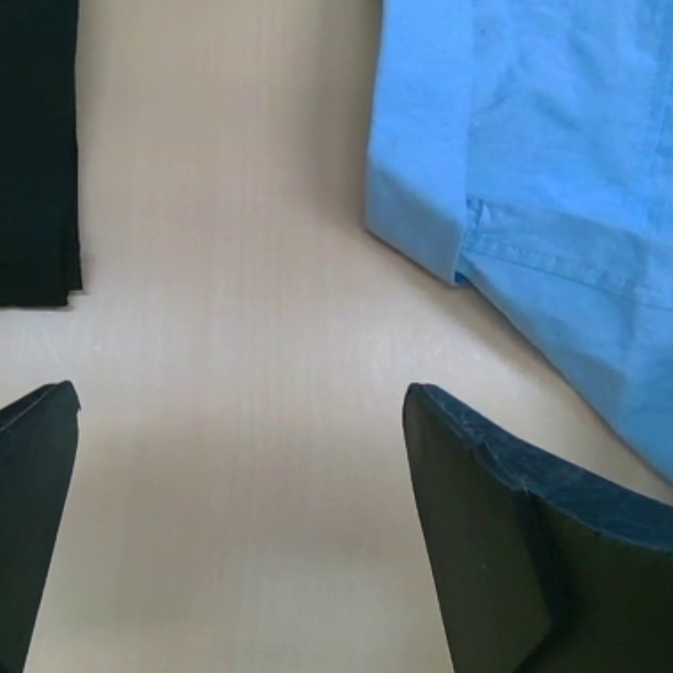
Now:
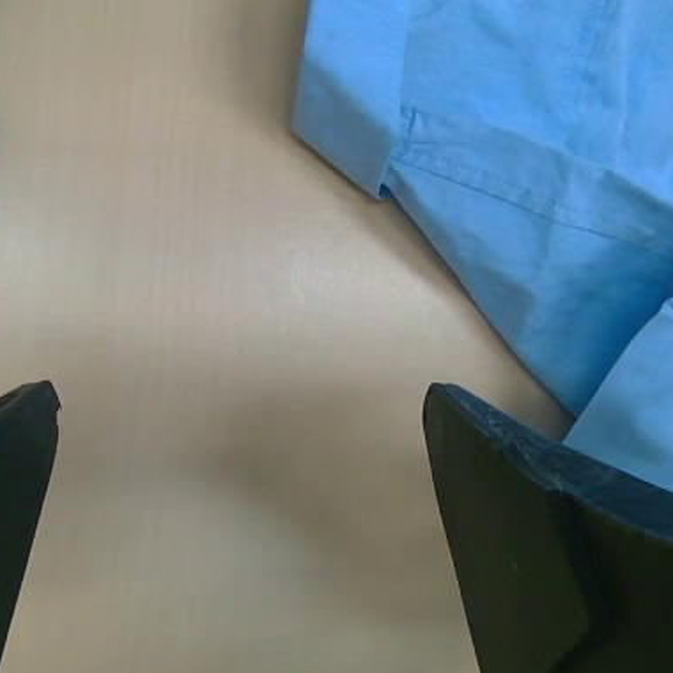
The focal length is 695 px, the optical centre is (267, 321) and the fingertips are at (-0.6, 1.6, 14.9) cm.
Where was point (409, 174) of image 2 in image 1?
[482, 262]
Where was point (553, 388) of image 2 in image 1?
[663, 469]
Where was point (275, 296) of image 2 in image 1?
[359, 383]
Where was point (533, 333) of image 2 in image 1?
[632, 413]
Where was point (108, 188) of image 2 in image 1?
[197, 292]
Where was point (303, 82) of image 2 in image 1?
[370, 184]
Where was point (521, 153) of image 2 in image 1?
[594, 236]
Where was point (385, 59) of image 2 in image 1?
[447, 156]
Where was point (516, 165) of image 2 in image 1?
[590, 248]
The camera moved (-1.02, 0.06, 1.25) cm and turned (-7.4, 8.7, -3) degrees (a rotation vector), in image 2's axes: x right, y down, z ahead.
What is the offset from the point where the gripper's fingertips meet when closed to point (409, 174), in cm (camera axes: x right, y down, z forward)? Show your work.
Match in image 1: (482, 262)
Lens distortion: small
With the camera's turn undone = (482, 262) rotated by (7.4, -8.7, 3) degrees = (379, 182)
Disparity in x = 379 - 409 = -30 px
Pixels from centre = 379 - 267 = 112 px
Depth = (focal length · move right - pixels from centre · move ahead) / disparity = (695 · (-1.02) - 112 · 1.25) / (-30) = (-708.9 - 140) / (-30) = -848.9 / (-30) = 28.3 cm
Right of the camera = (x - centre x) · depth / focal length = (409 - 267) · 28.3 / 695 = 5.8 cm
Down from the camera = (y - centre y) · depth / focal length = (174 - 321) · 28.3 / 695 = -6.0 cm
Offset = (right, down, depth) - fingertips = (5.8, -6.0, 28.3) - (-0.6, 1.6, 14.9) = (6.4, -7.6, 13.4) cm
Between the fingers? no
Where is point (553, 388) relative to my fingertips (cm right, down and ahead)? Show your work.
Match in image 1: (663, 469)
Lens distortion: small
With the camera's turn undone = (663, 469) rotated by (7.4, -8.7, 3) degrees = (522, 386)
Disparity in x = 522 - 553 = -31 px
Pixels from centre = 522 - 267 = 255 px
Depth = (focal length · move right - pixels from centre · move ahead) / disparity = (695 · (-1.02) - 255 · 1.25) / (-31) = (-708.9 - 318.75) / (-31) = -1027.65 / (-31) = 33.2 cm
Right of the camera = (x - centre x) · depth / focal length = (553 - 267) · 33.2 / 695 = 13.7 cm
Down from the camera = (y - centre y) · depth / focal length = (388 - 321) · 33.2 / 695 = 3.2 cm
Offset = (right, down, depth) - fingertips = (13.7, 3.2, 33.2) - (-0.6, 1.6, 14.9) = (14.3, 1.6, 18.3) cm
Between the fingers? no
